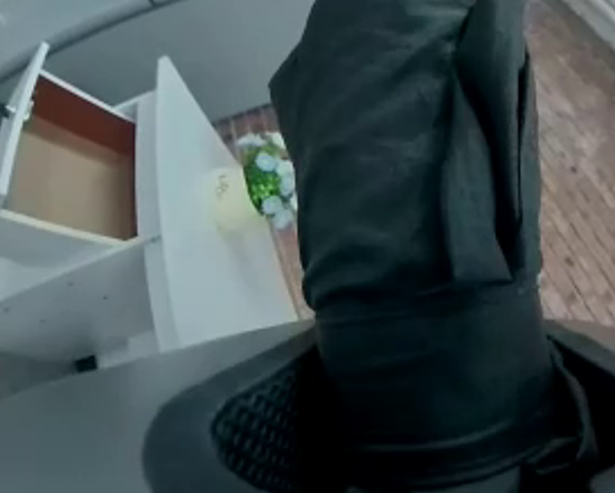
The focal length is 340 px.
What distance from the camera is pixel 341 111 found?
0.09m

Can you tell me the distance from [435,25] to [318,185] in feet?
0.19

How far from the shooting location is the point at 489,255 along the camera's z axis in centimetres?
7.5

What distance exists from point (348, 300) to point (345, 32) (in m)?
0.08

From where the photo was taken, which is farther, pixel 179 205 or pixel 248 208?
pixel 248 208

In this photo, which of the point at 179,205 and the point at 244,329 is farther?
the point at 244,329

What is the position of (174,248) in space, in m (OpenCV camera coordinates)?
(-0.183, 0.007, 0.499)

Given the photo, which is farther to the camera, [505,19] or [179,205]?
[179,205]

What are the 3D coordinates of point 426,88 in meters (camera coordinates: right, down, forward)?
(0.030, -0.042, 0.080)

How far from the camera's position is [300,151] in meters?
0.10

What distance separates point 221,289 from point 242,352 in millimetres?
518

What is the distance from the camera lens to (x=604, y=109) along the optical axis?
3.112 feet

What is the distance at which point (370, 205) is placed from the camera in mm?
86

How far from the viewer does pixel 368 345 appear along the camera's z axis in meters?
0.09

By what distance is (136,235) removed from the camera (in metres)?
0.73

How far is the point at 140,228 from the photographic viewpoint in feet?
1.87

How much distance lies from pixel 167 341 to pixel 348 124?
487 mm

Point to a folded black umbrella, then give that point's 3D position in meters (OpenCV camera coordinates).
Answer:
(411, 192), at (0.025, -0.013, 0.081)
